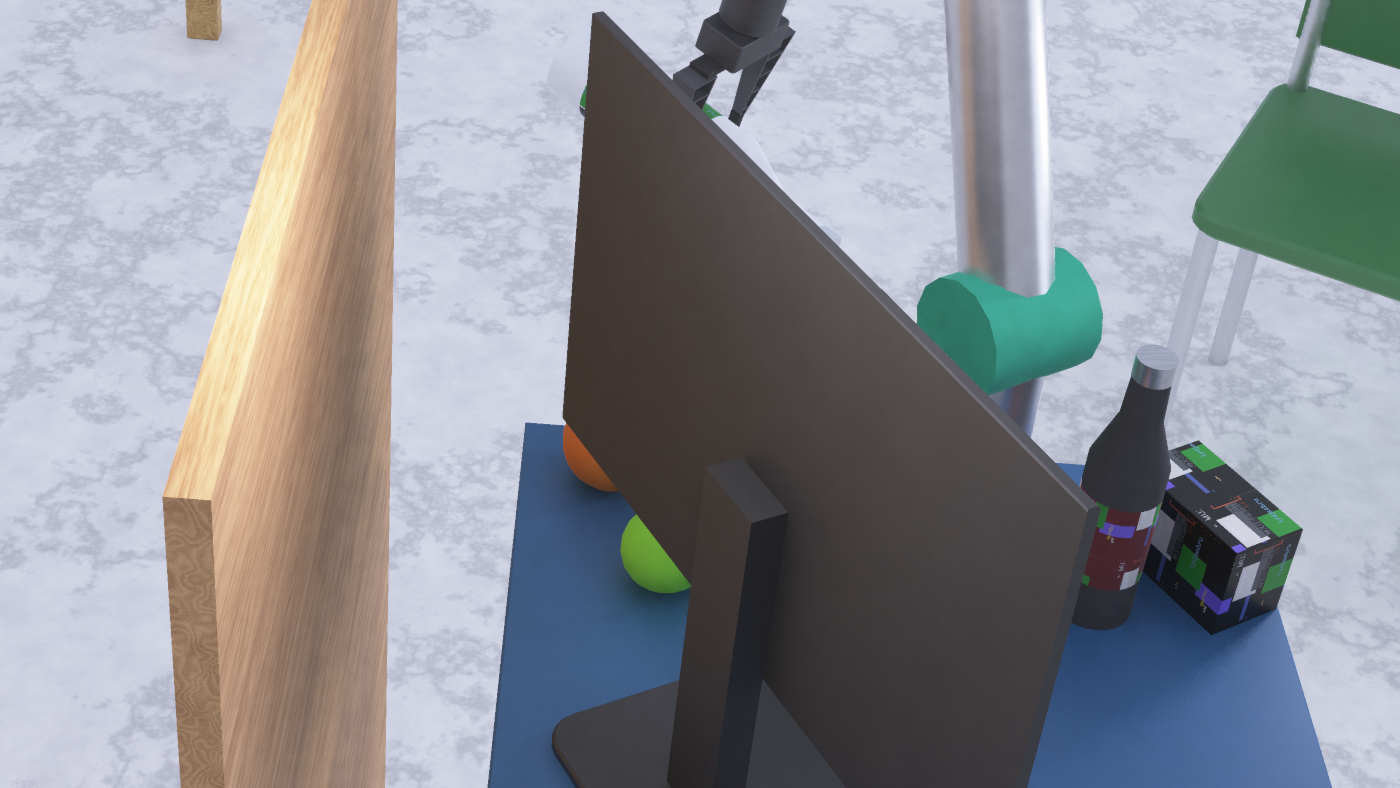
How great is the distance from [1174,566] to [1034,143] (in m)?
0.347

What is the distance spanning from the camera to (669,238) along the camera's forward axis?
137.0 centimetres

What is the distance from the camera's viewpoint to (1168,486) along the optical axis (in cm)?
168.7

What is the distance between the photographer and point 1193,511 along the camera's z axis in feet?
5.467

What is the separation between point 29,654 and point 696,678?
1419 millimetres

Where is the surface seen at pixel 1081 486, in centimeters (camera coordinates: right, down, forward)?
(27.7, 6.7, 162.8)

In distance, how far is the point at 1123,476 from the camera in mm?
1590

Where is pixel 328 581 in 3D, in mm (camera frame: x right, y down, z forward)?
(-236, 119, 1426)

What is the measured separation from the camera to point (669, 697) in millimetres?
1561

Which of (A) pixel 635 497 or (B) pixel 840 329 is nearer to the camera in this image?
(B) pixel 840 329

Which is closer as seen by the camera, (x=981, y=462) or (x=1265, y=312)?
(x=981, y=462)

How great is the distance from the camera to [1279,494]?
10.062 feet

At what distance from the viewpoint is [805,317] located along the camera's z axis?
1242 mm

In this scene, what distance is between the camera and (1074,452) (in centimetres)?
309.8

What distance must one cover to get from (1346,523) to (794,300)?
6.476 ft

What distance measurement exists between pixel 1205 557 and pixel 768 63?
1.976ft

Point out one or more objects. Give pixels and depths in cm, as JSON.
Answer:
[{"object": "bottle", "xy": [1126, 491], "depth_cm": 159.4}]

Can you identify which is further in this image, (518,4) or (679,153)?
(518,4)
